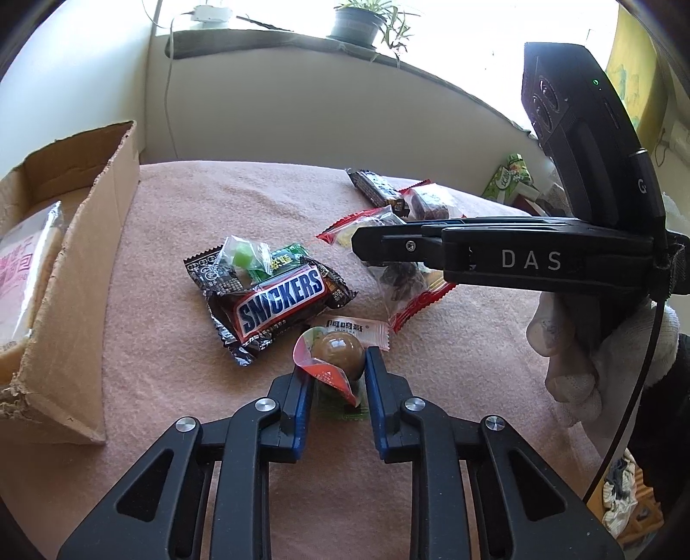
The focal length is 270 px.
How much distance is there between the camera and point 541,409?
0.460 ft

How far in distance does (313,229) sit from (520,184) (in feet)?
3.153

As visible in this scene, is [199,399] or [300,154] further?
[300,154]

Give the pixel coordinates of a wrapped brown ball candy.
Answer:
[338,353]

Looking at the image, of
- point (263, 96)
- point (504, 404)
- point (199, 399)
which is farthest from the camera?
point (263, 96)

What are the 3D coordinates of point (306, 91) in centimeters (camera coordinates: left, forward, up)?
(8.3, 52.2, 47.8)

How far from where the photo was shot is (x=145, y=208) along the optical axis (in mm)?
173

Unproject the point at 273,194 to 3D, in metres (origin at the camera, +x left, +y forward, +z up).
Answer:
(0.060, 0.223, 0.083)

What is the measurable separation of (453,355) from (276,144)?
0.661 m

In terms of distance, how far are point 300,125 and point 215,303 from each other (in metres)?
0.629

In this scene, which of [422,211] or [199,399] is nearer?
[199,399]

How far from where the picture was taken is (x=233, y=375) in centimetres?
11.6

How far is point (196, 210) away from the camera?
185 mm

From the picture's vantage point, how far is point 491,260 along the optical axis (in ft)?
0.238

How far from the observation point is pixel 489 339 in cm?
17.7

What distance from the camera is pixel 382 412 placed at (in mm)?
78

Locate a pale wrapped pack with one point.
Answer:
(23, 275)

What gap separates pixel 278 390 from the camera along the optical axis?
9.0 cm

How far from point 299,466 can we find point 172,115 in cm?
73.6
